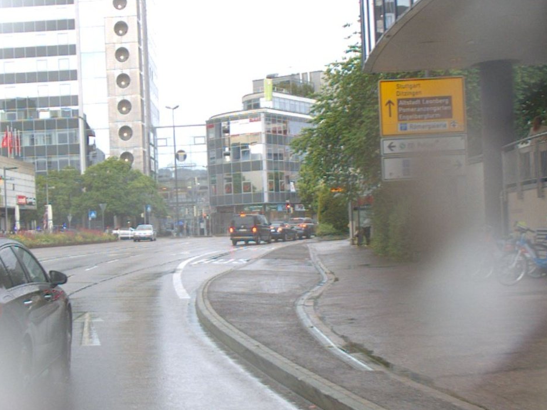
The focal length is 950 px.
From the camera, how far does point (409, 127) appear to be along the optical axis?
2831cm

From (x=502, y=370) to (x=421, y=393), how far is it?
125 cm

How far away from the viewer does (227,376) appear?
375 inches

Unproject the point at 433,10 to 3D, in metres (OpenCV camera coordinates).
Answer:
(2.97, -3.46, 18.16)

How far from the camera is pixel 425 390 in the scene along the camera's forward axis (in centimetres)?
802

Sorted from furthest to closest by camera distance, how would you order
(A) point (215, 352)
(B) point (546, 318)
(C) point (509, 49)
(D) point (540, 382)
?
1. (C) point (509, 49)
2. (B) point (546, 318)
3. (A) point (215, 352)
4. (D) point (540, 382)

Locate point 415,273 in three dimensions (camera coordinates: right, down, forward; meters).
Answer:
(3.44, 1.60, 23.40)

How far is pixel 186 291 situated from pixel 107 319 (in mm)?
6188

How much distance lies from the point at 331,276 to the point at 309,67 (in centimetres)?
665

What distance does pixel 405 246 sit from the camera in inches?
1266

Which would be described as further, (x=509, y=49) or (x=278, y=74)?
(x=278, y=74)

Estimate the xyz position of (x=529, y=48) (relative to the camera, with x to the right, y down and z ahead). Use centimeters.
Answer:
(599, -350, 2308)

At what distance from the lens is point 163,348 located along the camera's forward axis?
11689 millimetres

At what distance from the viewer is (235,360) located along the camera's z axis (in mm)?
10365

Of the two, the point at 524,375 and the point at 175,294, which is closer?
the point at 524,375

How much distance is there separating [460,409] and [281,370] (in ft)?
8.62

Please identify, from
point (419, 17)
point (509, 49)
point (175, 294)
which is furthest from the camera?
point (509, 49)

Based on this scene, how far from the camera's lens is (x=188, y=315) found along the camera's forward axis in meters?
16.0

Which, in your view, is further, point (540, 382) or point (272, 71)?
point (272, 71)

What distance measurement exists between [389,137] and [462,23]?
28.7 feet

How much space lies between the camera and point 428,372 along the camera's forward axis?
895cm

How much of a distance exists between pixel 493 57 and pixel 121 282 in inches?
432

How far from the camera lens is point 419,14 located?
18.4 meters
